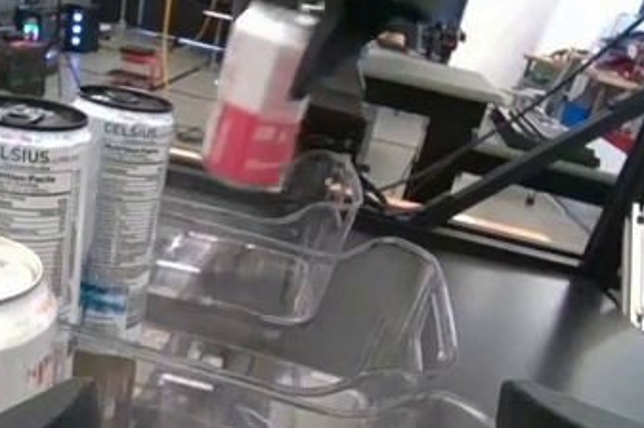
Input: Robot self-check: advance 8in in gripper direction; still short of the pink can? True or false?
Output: true
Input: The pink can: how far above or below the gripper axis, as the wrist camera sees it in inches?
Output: Should be 1.2in up.
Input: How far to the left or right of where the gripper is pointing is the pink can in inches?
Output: Should be 0.3in left.
